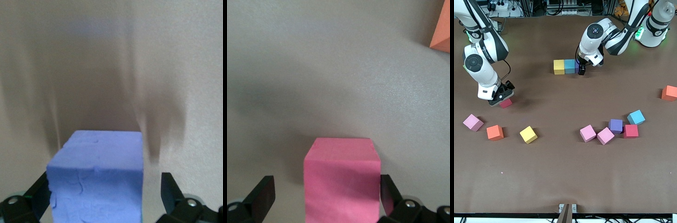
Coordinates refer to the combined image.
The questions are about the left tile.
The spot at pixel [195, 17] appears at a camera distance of 12.4 cm.
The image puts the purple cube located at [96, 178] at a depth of 10.8 cm.
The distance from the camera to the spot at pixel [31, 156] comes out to 18.4 cm.
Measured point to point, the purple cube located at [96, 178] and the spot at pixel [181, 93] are 9.0 cm apart.
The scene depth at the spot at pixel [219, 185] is 15.6 cm.
